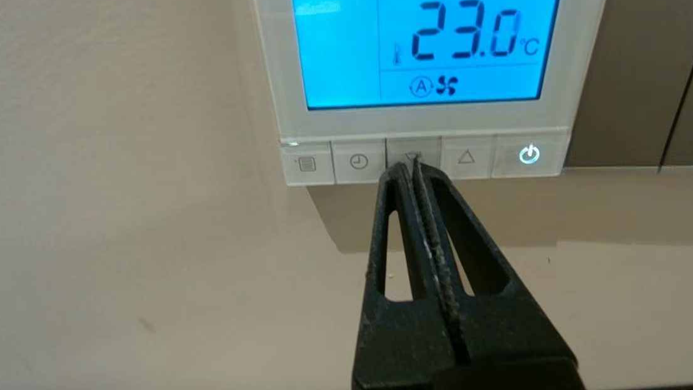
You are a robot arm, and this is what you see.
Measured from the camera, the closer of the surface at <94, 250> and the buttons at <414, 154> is the buttons at <414, 154>.
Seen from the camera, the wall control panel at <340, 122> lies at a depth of 4.5 inches.
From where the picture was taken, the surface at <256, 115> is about 5.2 inches away.
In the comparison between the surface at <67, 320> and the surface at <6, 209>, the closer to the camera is the surface at <6, 209>.
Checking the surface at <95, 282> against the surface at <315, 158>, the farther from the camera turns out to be the surface at <95, 282>.
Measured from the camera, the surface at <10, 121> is 5.4 inches away.
